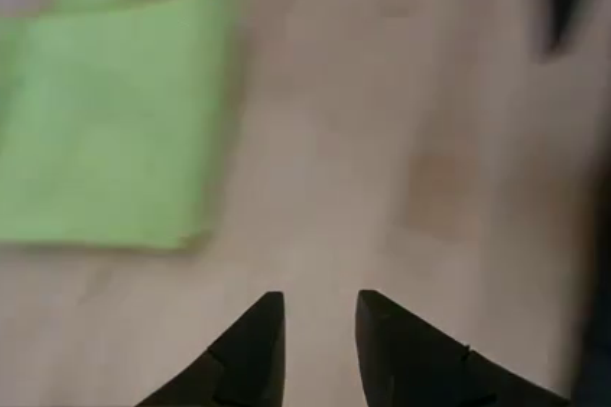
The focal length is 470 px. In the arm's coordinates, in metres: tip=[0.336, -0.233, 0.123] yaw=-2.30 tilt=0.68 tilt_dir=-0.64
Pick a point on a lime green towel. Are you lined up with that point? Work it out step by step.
Lime green towel: pixel (88, 168)
Spot straight below the gripper: (315, 357)
Gap right in the picture ≈ -0.129 m
Gap up in the picture ≈ 0.109 m
Picture right, in the arm's axes = (cos(yaw), sin(yaw)) = (cos(-2.30), sin(-2.30)) = (-0.666, -0.746)
Picture up, in the arm's axes = (-sin(yaw), cos(yaw)) = (0.746, -0.666)
Move = gap right · picture right + gap up · picture up = -0.129 · (-0.666, -0.746) + 0.109 · (0.746, -0.666) = (0.167, 0.024) m
Target = tip + move = (0.336, -0.233) + (0.167, 0.024) = (0.503, -0.209) m
Length of the move = √(0.167² + 0.024²) = 0.169 m
Lined up (within 0.02 m)? 0.169 ≥ 0.02, so no
